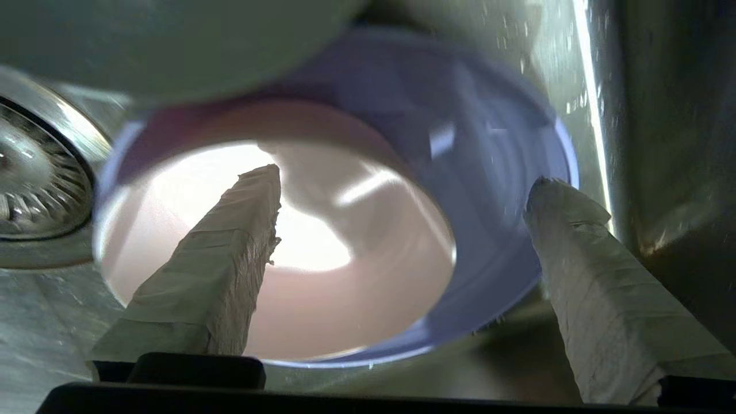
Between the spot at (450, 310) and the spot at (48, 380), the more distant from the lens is the spot at (48, 380).
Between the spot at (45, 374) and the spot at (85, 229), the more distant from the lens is the spot at (45, 374).
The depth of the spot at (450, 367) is 28.0 cm.
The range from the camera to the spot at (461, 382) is 27.5 cm.
